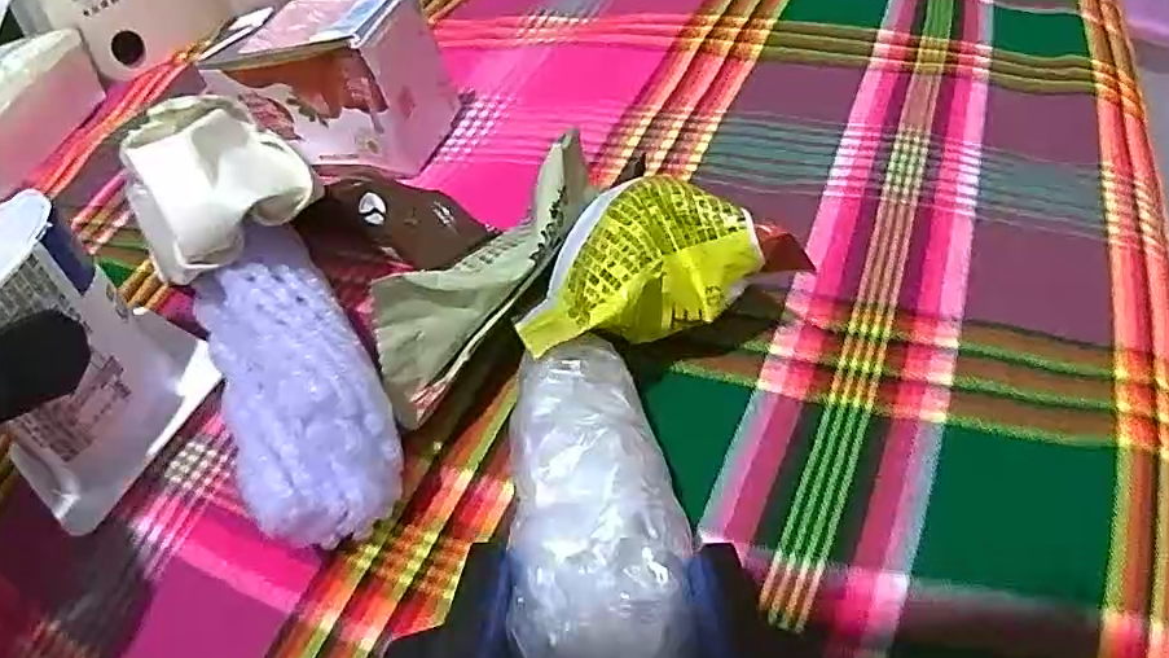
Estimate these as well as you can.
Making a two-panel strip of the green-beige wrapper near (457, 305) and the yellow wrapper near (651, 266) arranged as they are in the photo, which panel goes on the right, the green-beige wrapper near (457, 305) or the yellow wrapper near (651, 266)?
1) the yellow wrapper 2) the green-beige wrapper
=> 1
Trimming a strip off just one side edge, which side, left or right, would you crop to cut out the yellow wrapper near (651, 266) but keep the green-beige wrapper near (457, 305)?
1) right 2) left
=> 1
